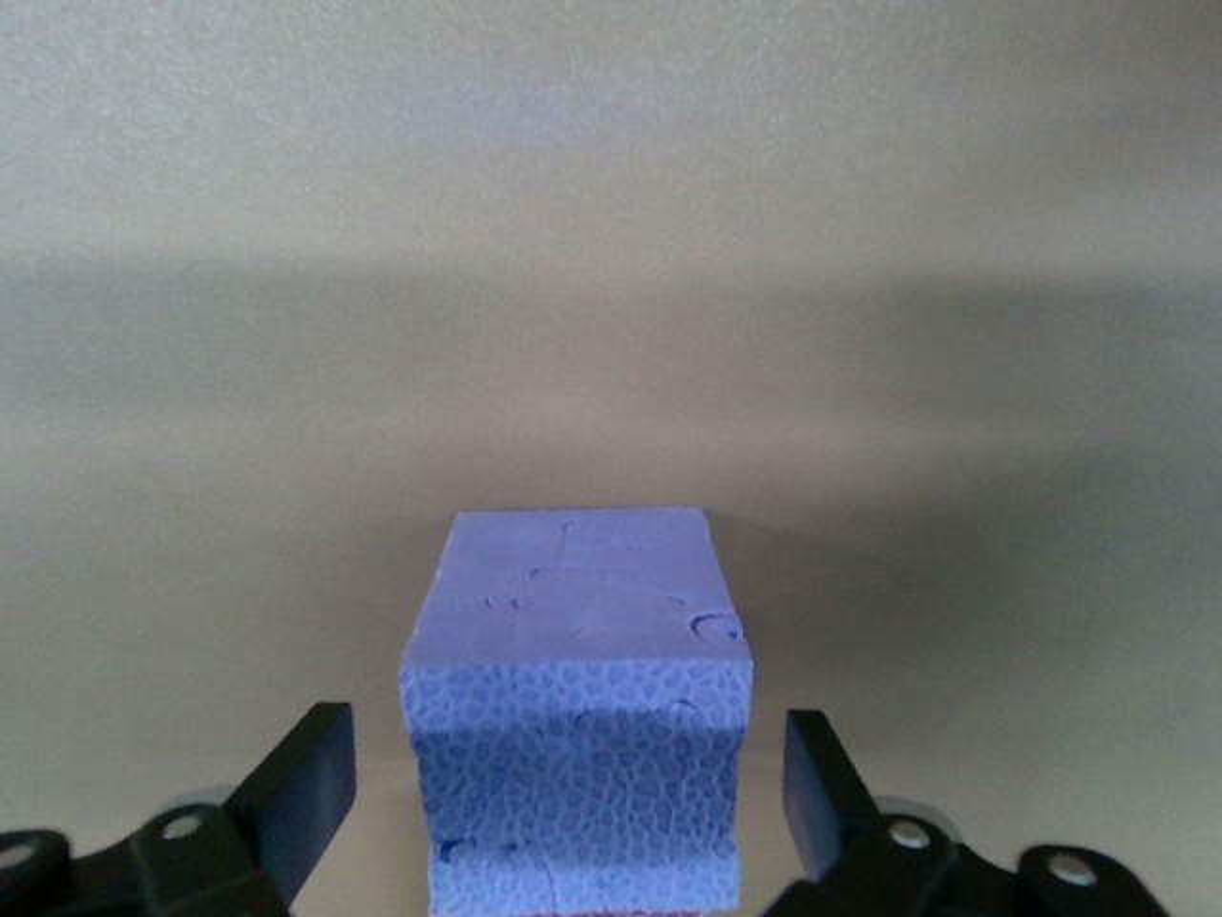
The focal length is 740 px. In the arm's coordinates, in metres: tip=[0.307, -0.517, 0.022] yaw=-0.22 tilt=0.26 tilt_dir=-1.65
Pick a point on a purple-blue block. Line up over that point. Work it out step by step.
Purple-blue block: pixel (571, 734)
Spot straight below the gripper: (570, 746)
Offset right in the image: about 0.002 m
Offset up in the image: about 0.032 m
Image right, in the arm's axes = (cos(yaw), sin(yaw)) = (cos(-0.22), sin(-0.22)) = (0.976, -0.218)
Image up, in the arm's axes = (-sin(yaw), cos(yaw)) = (0.218, 0.976)
Move = offset right * image right + offset up * image up = 0.002 * (0.976, -0.218) + 0.032 * (0.218, 0.976) = (0.009, 0.031) m
New position = tip + move = (0.307, -0.517) + (0.009, 0.031) = (0.316, -0.486) m
Length of the move = sqrt(0.009^2 + 0.031^2) = 0.032 m
Already lined up (within 0.02 m)? 0.032 >= 0.02, so no
